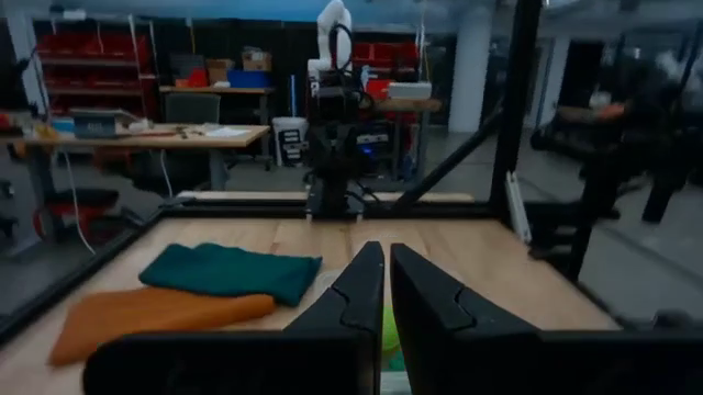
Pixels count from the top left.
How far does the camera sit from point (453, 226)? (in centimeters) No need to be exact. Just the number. 75
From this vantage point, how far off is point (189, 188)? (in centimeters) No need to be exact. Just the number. 263
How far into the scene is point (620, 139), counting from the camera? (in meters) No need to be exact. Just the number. 0.73
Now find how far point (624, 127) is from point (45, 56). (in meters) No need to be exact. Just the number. 5.24
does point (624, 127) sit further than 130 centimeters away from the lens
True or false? false
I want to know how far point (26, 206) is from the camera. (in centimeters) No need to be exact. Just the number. 297
